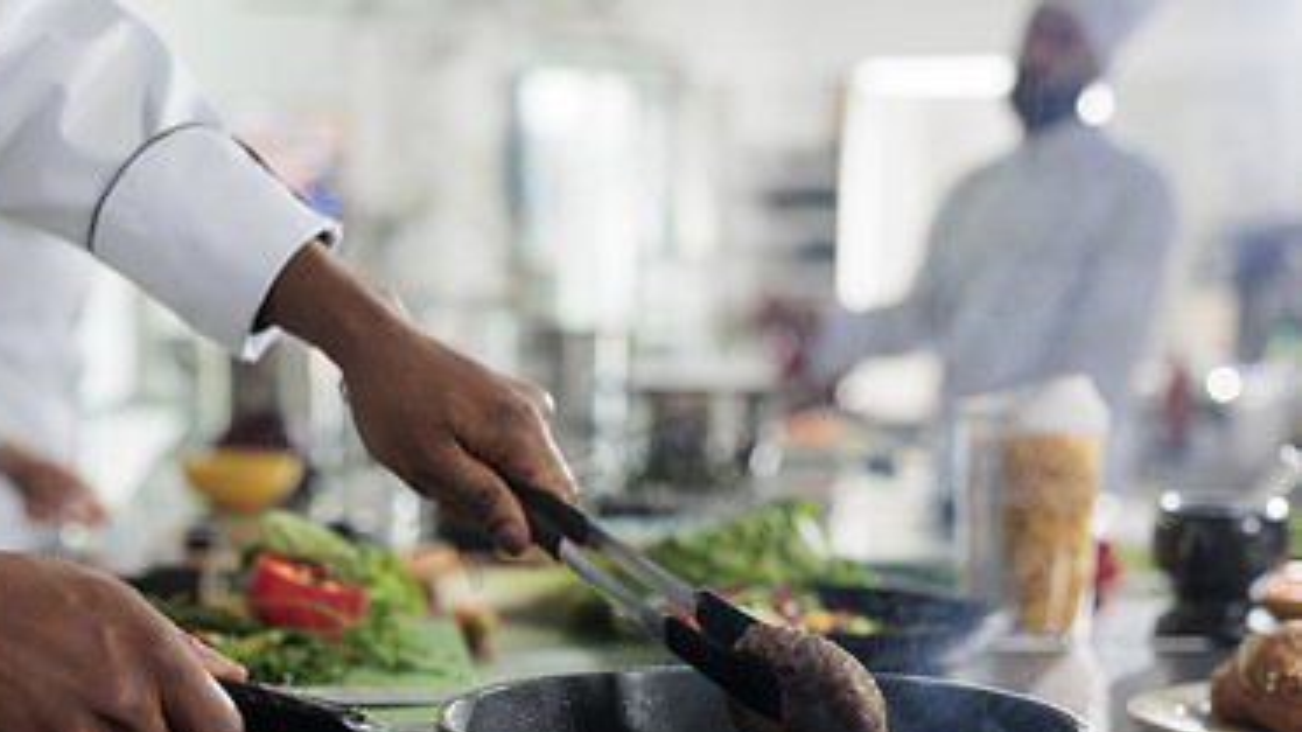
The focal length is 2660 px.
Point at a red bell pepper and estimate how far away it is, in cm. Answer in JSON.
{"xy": [302, 597], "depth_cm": 170.4}
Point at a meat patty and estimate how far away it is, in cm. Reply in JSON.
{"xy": [813, 705], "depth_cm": 113.9}
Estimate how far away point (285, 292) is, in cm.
143.8
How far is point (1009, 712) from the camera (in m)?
1.19
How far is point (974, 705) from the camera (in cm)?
120.5
